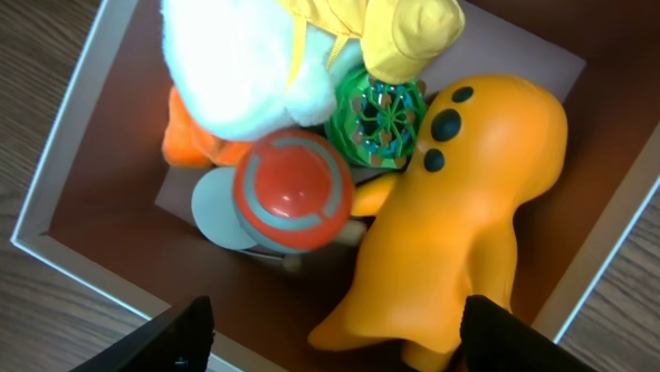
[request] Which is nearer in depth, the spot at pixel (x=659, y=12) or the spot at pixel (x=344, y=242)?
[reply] The spot at pixel (x=659, y=12).
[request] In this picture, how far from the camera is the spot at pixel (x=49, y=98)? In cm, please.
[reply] 22.6 cm.
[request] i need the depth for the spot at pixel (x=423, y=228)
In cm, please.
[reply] 15.5 cm.
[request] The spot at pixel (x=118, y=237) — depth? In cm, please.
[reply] 17.1 cm.
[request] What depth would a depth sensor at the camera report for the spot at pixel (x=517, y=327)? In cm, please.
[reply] 7.2 cm.
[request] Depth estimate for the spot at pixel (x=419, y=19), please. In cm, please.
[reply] 14.6 cm.
